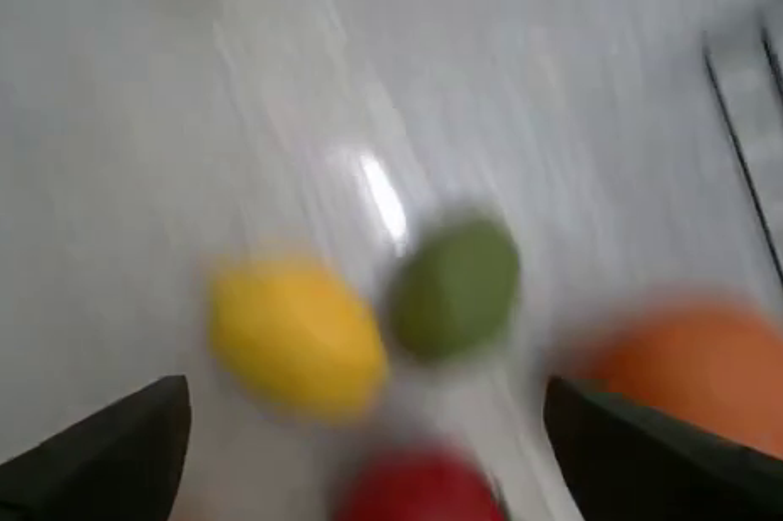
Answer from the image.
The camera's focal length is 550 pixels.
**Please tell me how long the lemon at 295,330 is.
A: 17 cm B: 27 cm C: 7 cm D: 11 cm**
C: 7 cm

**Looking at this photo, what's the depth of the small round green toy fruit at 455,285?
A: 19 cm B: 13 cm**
A: 19 cm

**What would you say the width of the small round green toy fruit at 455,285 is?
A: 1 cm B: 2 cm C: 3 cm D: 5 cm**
D: 5 cm

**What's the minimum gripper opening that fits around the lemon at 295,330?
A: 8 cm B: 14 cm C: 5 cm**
C: 5 cm

